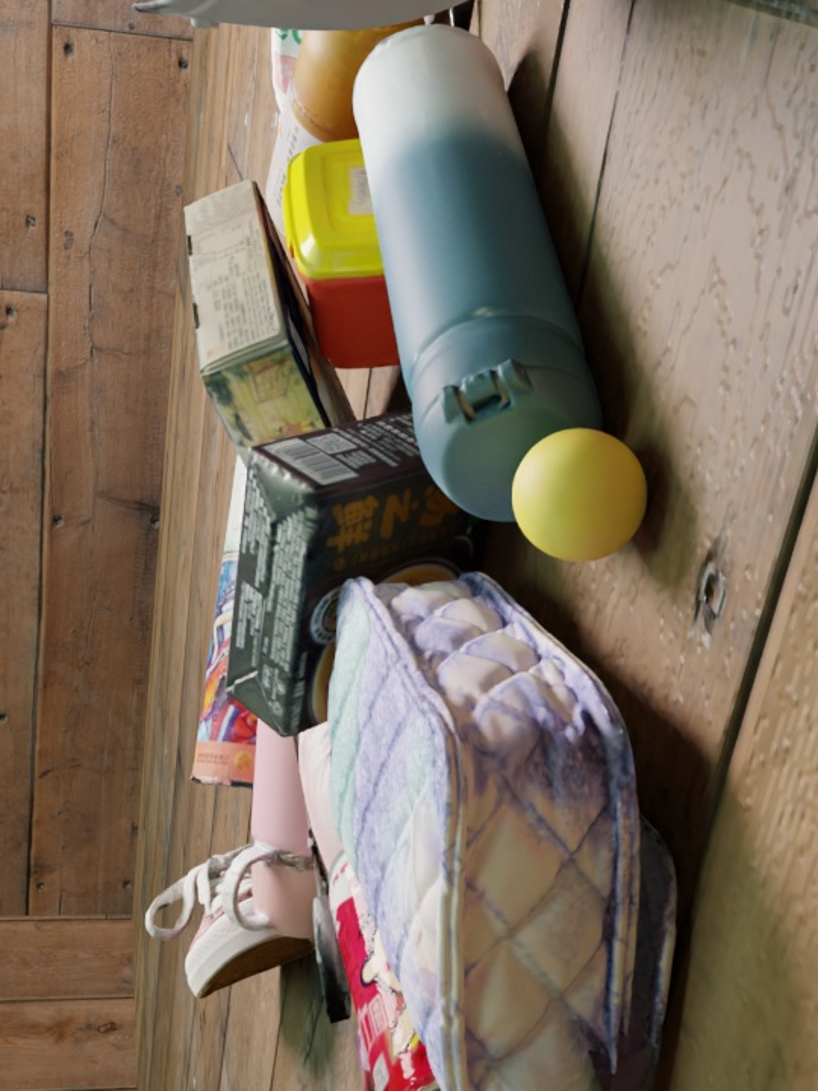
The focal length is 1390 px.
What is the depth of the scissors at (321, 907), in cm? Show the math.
Edges: (298, 738), (343, 1020)
Real size across the view ≈ 15.0 cm
Apparent size = √((343 - 298)² + (1020 - 738)²) = 286 px
Distance from the camera = focal length · real size / apparent size = 1390 · 15.0 / 286 = 72.9 cm
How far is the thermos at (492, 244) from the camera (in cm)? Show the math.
Edges: (379, 43), (511, 520)
Real size across the view ≈ 18.1 cm
Apparent size = √((511 - 379)² + (520 - 43)²) = 495 px
Distance from the camera = focal length · real size / apparent size = 1390 · 18.1 / 495 = 50.8 cm
